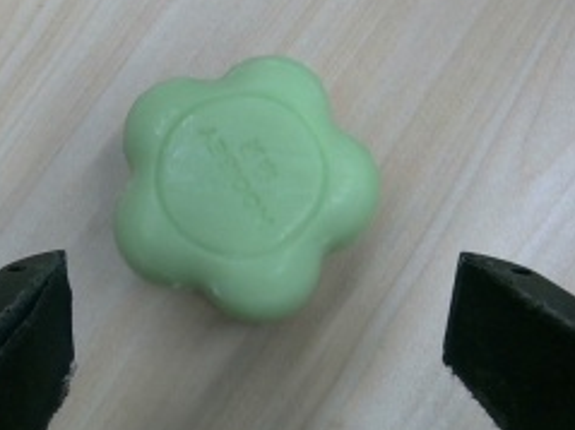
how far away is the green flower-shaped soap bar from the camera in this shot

Somewhere near 117 millimeters.

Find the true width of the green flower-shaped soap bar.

Close to 61 millimeters.

